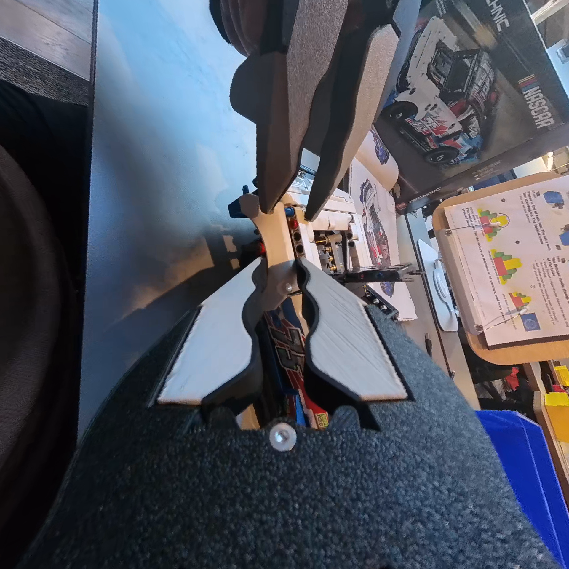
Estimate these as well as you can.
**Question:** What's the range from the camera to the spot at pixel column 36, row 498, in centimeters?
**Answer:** 9.9 cm

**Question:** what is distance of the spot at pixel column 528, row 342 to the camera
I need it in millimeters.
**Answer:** 435 mm

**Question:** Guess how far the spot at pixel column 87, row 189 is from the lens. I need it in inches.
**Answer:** 5.5 in

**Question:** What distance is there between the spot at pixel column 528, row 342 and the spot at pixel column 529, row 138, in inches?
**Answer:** 13.5 in

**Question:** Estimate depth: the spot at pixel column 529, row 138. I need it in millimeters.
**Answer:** 356 mm

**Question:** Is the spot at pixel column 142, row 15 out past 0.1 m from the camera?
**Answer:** yes

